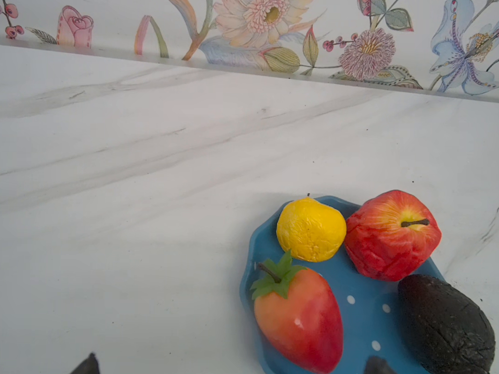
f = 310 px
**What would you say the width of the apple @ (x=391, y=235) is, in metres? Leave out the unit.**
0.074

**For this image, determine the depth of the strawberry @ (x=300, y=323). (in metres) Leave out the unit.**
0.205

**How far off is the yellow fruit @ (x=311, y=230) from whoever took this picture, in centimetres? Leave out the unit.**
24.9

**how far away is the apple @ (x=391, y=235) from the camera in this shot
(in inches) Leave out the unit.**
9.6

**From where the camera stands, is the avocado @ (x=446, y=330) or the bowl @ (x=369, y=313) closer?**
avocado

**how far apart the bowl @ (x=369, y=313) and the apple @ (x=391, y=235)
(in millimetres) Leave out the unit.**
72

